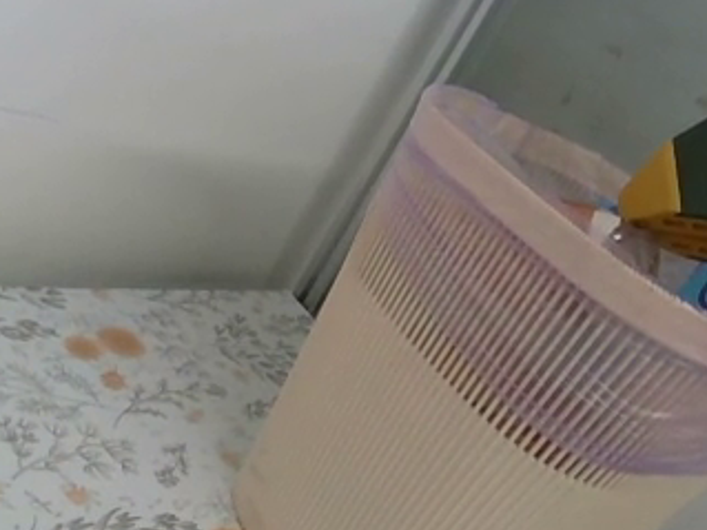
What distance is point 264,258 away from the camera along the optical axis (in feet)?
3.207

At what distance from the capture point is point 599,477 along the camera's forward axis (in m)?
0.454

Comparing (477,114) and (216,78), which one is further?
(216,78)

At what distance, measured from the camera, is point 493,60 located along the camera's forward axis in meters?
0.919

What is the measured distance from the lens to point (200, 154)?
0.813 meters

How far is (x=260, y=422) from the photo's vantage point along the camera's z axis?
698 mm

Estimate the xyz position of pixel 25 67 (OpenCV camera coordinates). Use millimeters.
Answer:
(-242, -145, 641)

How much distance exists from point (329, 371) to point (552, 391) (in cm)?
14.4

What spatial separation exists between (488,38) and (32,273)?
19.76 inches

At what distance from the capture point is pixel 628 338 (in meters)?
0.408

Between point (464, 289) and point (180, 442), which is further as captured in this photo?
point (180, 442)

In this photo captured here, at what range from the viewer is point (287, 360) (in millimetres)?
808

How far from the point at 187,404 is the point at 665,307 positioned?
15.30 inches

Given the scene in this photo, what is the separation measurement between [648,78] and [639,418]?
0.476 m

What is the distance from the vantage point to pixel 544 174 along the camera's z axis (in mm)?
655

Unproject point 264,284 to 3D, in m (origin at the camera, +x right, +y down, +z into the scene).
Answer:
(-0.102, 0.024, 1.003)

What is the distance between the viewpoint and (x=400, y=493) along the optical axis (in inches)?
18.62

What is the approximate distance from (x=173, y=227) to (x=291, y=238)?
0.171 metres

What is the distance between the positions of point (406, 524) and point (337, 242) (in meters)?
0.522

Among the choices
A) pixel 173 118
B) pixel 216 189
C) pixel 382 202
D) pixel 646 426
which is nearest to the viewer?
pixel 646 426

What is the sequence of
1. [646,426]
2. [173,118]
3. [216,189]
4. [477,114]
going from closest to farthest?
[646,426] → [477,114] → [173,118] → [216,189]

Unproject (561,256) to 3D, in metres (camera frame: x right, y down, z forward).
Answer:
(0.094, -0.003, 0.408)
